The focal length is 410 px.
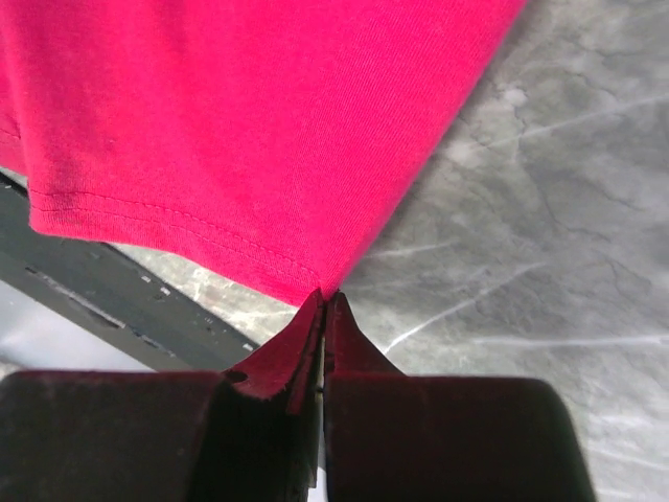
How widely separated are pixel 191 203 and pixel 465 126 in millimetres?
90

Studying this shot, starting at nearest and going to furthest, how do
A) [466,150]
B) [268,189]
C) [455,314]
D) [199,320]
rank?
[466,150]
[268,189]
[455,314]
[199,320]

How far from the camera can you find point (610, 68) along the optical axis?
7.8 cm

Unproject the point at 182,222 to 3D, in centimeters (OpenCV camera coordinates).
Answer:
(-5.6, -0.9, 14.3)

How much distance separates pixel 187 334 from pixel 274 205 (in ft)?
0.470

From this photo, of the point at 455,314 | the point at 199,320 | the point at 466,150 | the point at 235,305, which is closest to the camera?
the point at 466,150

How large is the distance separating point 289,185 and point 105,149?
0.065 metres

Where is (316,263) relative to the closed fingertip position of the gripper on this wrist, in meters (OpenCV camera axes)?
(-0.003, -0.014, -0.015)

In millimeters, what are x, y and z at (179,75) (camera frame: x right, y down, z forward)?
(-43, -45, 106)

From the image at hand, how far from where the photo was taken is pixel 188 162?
125 mm

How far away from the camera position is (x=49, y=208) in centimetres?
14.5

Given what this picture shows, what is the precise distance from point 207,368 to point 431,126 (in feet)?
0.734

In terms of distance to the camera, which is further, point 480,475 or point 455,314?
point 455,314

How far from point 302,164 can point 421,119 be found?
3.5 centimetres

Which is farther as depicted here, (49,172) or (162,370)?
(162,370)

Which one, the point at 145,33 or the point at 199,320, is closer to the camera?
the point at 145,33

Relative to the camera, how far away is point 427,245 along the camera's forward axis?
0.127 metres

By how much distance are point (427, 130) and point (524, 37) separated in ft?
0.086

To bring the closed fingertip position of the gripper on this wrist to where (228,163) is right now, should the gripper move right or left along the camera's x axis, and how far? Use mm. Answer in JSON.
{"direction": "left", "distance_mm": 28}

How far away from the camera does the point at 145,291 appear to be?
21.7 centimetres

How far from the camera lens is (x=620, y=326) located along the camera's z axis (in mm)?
124

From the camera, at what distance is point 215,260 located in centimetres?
14.8

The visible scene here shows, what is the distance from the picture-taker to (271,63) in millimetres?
96

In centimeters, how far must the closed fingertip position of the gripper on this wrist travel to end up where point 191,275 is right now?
7.8

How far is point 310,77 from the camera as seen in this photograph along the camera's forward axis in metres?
0.096

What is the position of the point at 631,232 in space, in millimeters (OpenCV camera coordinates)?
(72, -4, 101)

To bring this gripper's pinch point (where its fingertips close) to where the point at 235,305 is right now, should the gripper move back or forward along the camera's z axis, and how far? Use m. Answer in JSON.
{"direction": "forward", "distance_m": 0.048}
